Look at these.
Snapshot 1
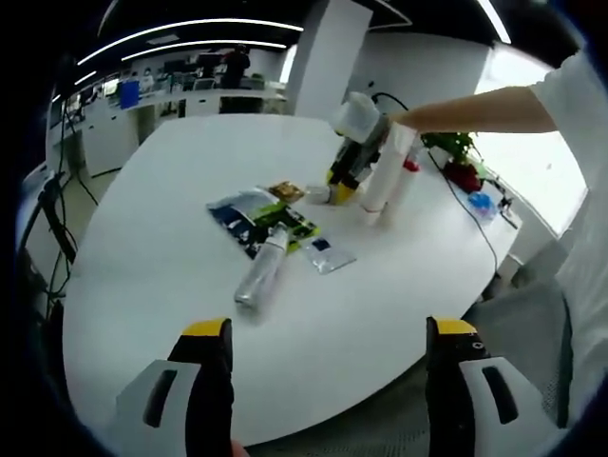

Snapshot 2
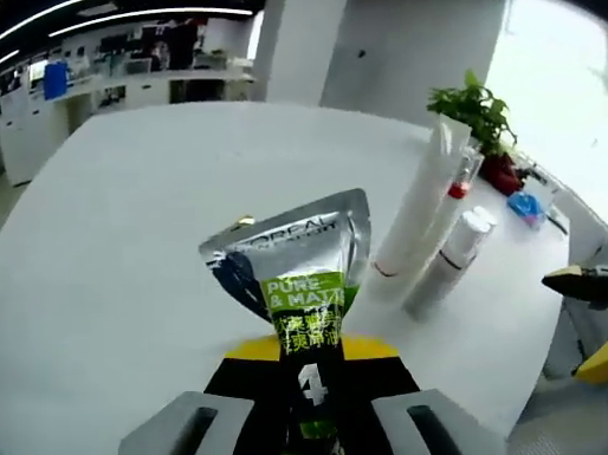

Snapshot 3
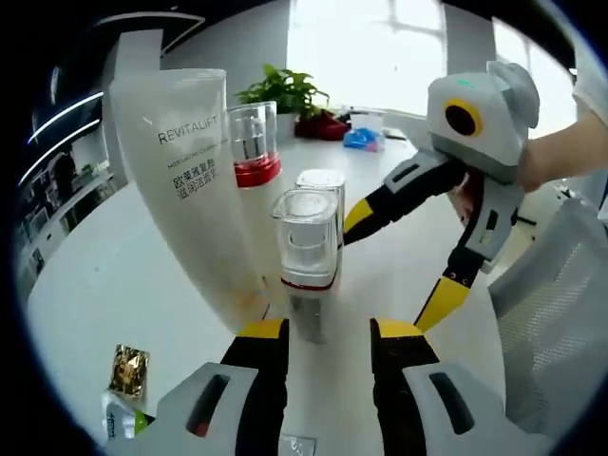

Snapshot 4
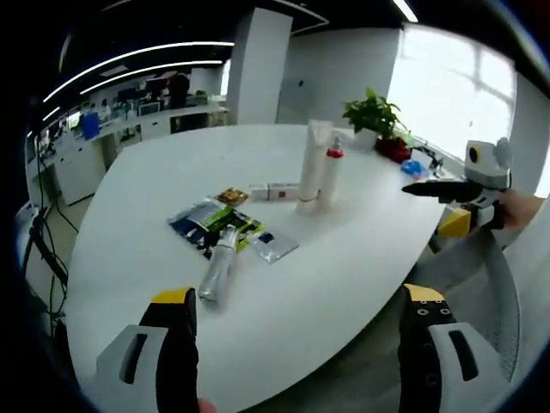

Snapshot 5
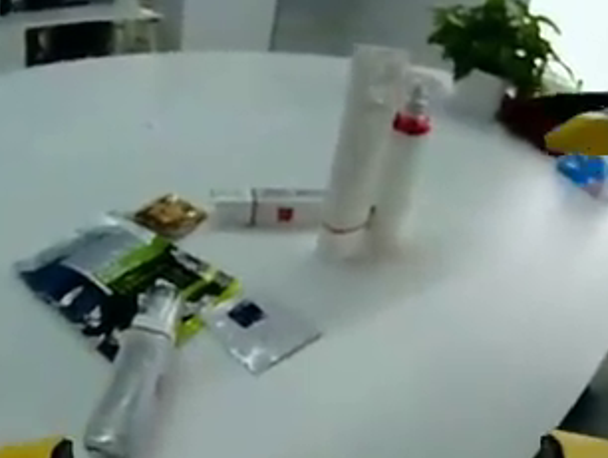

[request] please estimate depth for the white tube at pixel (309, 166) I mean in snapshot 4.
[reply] ~31 cm.
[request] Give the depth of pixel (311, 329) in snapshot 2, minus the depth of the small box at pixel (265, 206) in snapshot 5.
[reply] -30 cm.
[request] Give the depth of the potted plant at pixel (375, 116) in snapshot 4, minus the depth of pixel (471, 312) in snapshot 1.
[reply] 56 cm.
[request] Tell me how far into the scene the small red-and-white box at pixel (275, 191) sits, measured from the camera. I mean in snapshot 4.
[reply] ~39 cm.
